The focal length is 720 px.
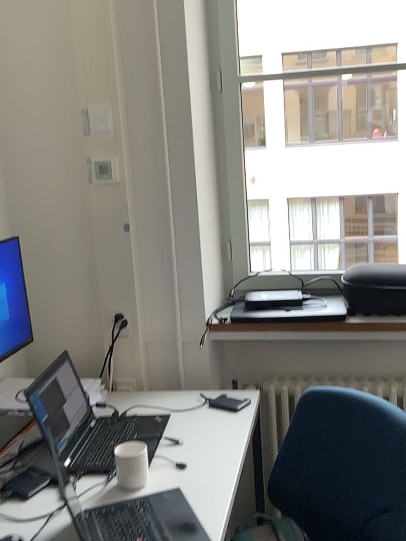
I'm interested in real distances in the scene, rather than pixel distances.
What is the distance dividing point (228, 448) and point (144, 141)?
101 centimetres

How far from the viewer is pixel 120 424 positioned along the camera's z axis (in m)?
2.03

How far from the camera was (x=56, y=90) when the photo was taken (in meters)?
2.35

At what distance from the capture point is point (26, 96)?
7.80 feet

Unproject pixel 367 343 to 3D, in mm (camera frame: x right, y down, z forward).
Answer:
(562, 250, 2436)

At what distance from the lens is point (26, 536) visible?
1556 mm

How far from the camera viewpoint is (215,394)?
236 centimetres

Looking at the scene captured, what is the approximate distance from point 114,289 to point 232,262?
1.52 ft

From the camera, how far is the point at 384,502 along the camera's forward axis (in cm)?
165

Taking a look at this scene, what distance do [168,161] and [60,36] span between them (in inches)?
20.4

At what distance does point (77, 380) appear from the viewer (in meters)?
2.34

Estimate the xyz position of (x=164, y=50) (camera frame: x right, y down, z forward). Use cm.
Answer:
(-12, -70, 227)

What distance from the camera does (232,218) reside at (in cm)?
261

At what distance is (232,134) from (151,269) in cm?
57

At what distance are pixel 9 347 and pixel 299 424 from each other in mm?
854

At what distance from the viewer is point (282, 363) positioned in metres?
2.51

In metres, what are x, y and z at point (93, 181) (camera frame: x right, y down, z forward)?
(-0.36, -0.29, 2.36)

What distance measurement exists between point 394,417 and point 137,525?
640 mm
